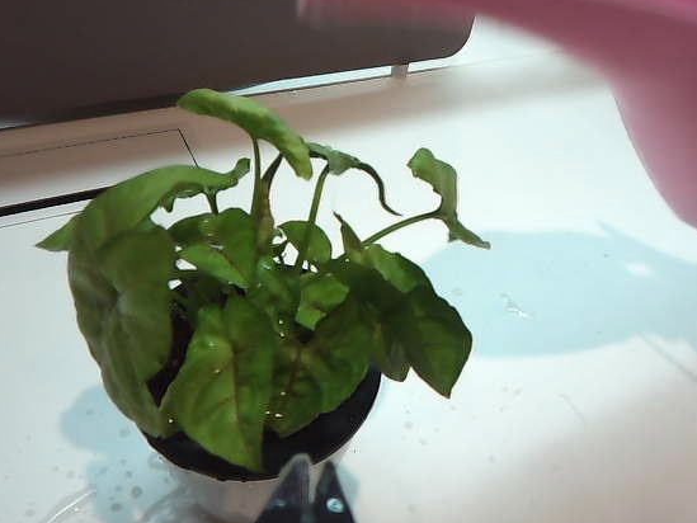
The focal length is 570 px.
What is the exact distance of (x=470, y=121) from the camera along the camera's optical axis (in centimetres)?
74.2

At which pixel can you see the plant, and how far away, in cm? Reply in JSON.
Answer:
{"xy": [273, 314], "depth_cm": 22.7}

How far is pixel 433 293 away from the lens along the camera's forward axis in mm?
243

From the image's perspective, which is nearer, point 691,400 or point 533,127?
point 691,400

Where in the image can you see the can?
[691,98]

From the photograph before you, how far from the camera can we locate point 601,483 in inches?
16.27

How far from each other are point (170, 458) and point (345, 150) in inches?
18.17

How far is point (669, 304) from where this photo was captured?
1.788 ft

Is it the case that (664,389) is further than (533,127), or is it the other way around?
(533,127)

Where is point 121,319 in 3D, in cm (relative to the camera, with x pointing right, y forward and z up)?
(-6.3, 16.5, -1.6)

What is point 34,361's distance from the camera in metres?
0.440

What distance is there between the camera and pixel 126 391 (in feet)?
0.564

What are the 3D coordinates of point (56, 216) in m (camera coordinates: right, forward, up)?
(-0.269, 0.545, 0.042)

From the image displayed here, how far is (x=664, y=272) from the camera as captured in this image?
1.891 ft

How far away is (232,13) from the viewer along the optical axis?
24.78 inches

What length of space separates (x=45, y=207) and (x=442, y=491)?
43.5 centimetres

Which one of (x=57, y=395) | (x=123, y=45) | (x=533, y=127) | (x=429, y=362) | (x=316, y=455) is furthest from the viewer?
(x=533, y=127)

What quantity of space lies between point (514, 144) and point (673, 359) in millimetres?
327

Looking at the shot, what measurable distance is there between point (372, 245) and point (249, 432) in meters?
0.108
